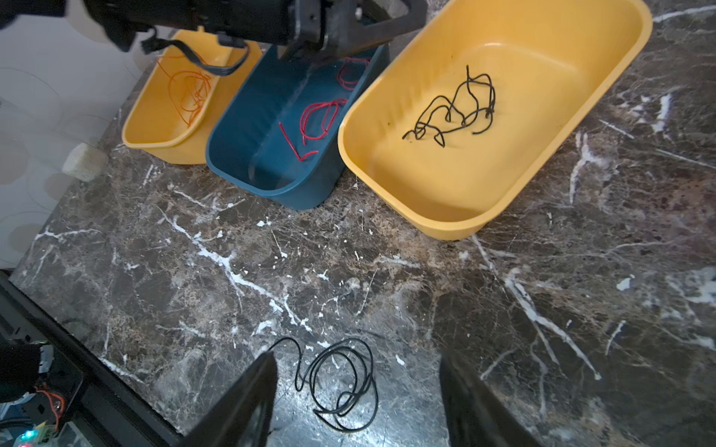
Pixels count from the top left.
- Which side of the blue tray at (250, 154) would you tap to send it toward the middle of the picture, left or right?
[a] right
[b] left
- [b]
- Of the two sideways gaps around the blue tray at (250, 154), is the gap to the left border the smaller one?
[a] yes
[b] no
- [a]
